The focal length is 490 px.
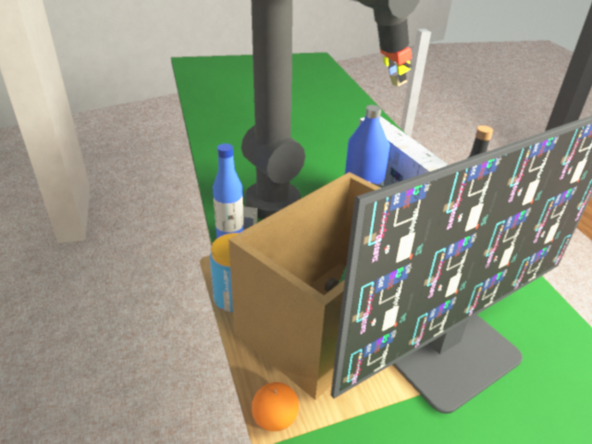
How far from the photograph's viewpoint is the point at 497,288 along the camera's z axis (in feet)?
2.699

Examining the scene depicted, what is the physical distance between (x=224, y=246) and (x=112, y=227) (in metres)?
1.964

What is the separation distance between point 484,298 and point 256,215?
1.838ft

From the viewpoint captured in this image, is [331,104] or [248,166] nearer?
[248,166]

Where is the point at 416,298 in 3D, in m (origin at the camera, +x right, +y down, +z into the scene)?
(0.168, 0.106, 0.675)

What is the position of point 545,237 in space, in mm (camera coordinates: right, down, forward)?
(431, 26, 824)

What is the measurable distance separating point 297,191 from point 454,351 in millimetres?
556

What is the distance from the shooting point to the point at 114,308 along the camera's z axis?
221.2 centimetres

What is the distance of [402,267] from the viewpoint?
24.03 inches

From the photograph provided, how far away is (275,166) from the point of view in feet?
3.611

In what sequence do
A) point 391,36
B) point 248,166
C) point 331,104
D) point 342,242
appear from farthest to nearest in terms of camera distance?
1. point 331,104
2. point 248,166
3. point 391,36
4. point 342,242

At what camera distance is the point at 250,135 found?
113.7 centimetres

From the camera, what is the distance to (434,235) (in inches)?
24.06

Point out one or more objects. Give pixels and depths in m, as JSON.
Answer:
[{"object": "monitor", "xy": [462, 258], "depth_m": 0.689}, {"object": "bottle", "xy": [228, 194], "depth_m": 1.024}]

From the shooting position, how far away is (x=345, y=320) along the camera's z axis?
0.602 metres

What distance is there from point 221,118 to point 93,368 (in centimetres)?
110.3

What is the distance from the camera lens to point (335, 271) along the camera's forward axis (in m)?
1.043

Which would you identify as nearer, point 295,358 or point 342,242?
point 295,358
